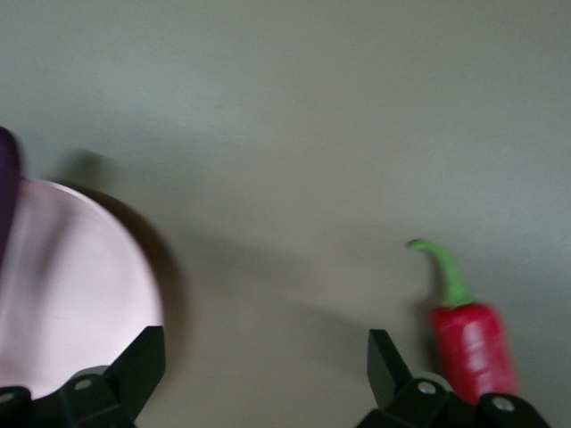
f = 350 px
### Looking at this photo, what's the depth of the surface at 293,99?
Approx. 9.5 in

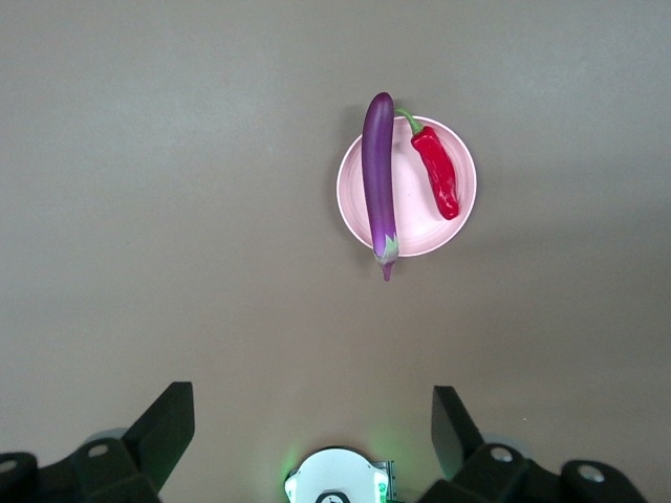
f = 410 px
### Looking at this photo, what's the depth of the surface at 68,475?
Approx. 3.9 in

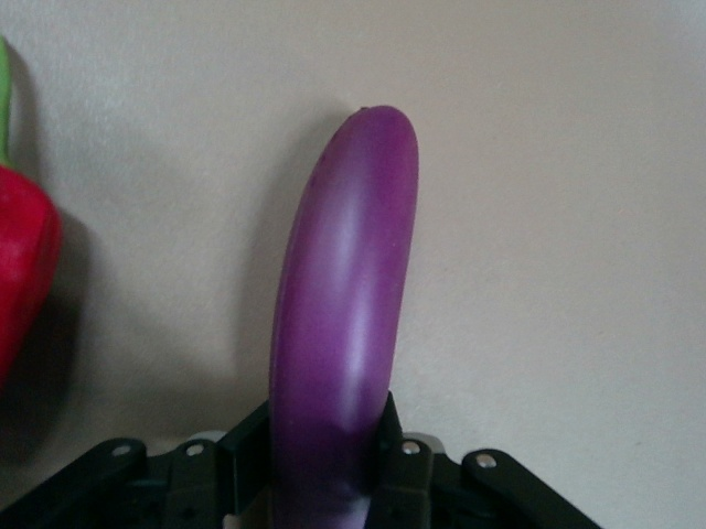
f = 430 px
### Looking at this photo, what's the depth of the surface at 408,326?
Approx. 6.6 in

